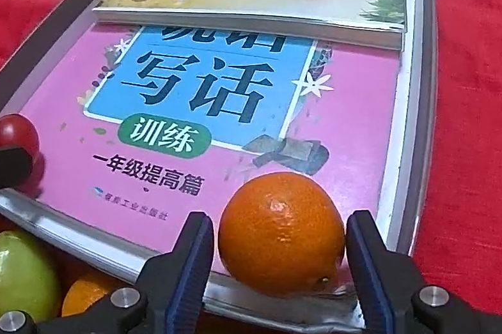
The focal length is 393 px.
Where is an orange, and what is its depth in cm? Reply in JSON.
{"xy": [281, 236], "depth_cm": 10.3}
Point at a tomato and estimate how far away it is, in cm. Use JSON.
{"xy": [14, 132], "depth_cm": 15.5}
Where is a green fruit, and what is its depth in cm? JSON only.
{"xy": [19, 274], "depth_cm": 12.0}
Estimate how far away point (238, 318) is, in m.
0.10
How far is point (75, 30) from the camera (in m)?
0.24
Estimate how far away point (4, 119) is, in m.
0.16
